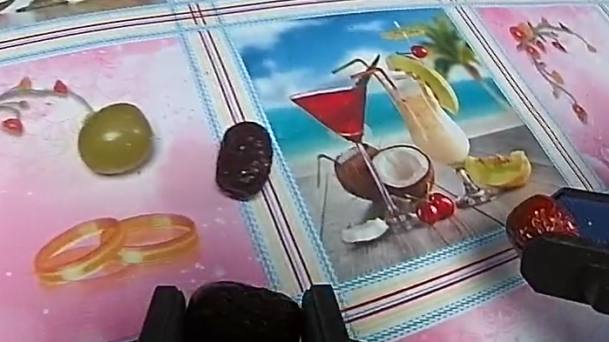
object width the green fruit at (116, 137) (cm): 2.5
